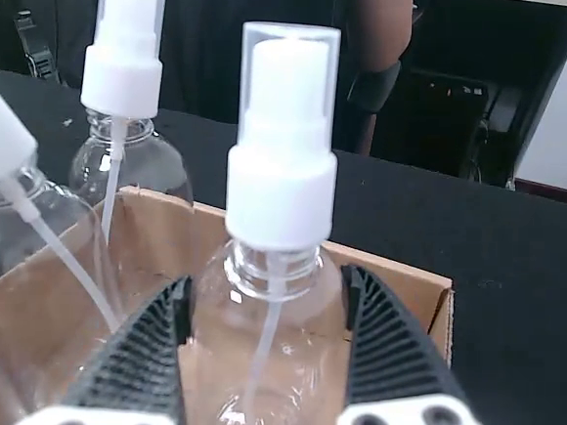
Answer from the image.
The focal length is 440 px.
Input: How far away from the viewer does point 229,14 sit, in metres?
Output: 0.552
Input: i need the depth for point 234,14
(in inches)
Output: 21.8
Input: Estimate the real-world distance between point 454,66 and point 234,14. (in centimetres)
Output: 120.7
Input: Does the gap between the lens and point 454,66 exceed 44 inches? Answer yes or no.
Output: Yes
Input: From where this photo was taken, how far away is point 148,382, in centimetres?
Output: 8.8
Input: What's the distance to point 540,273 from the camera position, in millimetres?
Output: 267
